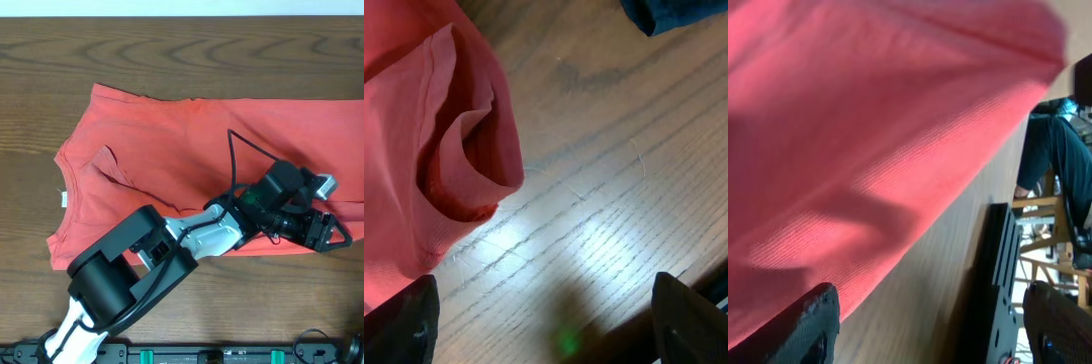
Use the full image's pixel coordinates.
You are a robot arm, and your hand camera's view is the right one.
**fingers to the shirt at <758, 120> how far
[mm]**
I'd put it at 87 millimeters.

